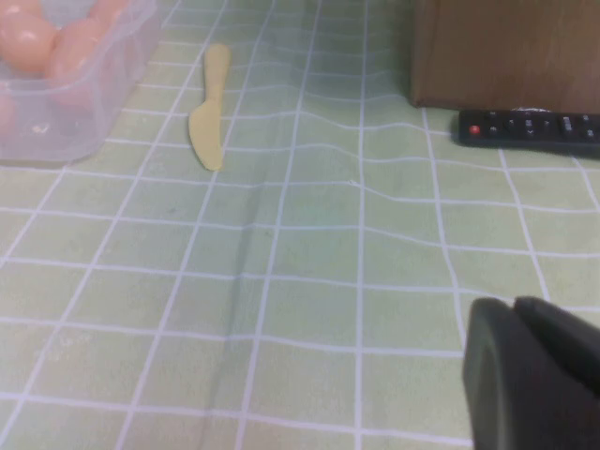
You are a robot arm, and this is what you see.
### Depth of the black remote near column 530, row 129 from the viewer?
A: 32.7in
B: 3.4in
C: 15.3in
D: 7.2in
C

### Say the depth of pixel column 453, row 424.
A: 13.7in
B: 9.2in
B

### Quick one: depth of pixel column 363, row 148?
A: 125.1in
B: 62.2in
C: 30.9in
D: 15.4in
D

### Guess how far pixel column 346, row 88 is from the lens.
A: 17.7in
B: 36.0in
A

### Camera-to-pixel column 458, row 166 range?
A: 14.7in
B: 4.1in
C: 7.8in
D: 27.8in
A

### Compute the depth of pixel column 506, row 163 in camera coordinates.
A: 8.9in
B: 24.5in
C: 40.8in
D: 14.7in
D

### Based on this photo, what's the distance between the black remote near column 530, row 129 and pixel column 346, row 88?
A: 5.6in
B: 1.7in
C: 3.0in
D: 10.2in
A

